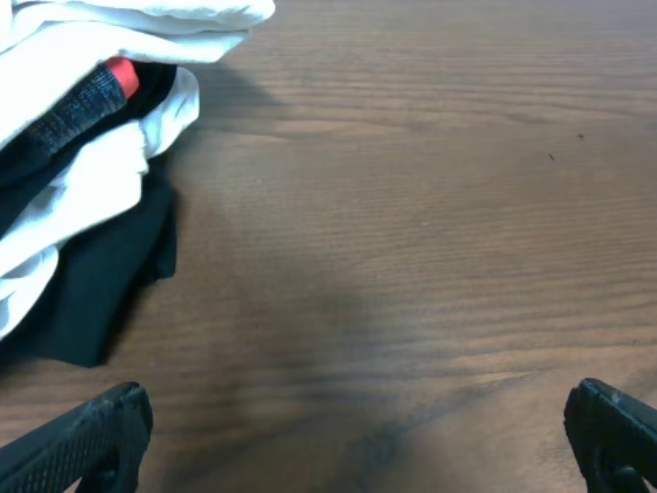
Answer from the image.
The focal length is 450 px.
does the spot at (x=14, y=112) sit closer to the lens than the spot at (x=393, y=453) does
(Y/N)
Y.
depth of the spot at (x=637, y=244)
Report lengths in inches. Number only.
10
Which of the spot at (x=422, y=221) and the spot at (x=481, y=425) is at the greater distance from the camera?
spot at (x=422, y=221)
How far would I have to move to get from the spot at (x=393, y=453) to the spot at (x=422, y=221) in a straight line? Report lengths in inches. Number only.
5
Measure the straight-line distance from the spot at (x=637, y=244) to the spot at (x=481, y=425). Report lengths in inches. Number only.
6
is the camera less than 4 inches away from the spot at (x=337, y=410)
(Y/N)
N.
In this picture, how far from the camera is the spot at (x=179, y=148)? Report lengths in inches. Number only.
12
